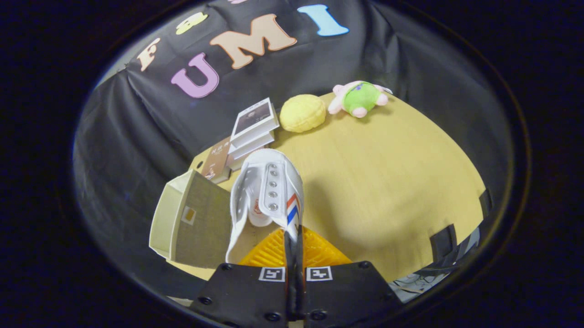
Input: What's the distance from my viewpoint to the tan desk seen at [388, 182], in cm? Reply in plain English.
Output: The camera is separated from the tan desk seen at [388, 182] by 28.0 centimetres.
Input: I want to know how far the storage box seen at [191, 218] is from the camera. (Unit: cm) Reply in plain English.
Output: Judging by eye, the storage box seen at [191, 218] is 24.6 centimetres from the camera.
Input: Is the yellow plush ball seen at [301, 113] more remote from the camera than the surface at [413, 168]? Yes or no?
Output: yes
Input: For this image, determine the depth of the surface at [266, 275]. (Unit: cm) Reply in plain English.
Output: Seen from the camera, the surface at [266, 275] lies at a depth of 6.2 centimetres.
